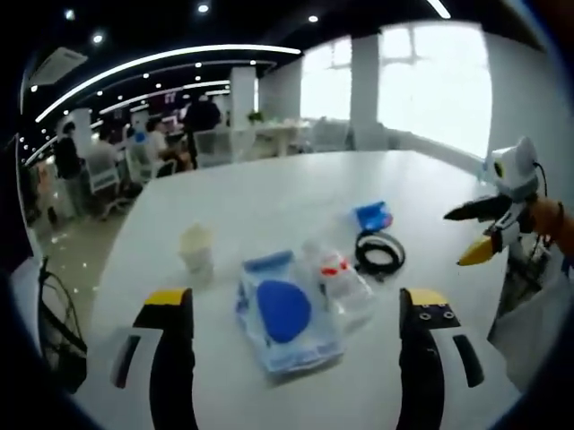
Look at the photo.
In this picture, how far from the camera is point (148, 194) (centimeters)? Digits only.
62.7
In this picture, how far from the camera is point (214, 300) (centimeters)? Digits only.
26.4
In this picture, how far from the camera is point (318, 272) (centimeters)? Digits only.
28.1
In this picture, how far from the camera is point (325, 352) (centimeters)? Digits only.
18.4
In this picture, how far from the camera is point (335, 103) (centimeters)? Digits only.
319.5
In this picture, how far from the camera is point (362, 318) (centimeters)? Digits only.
24.1
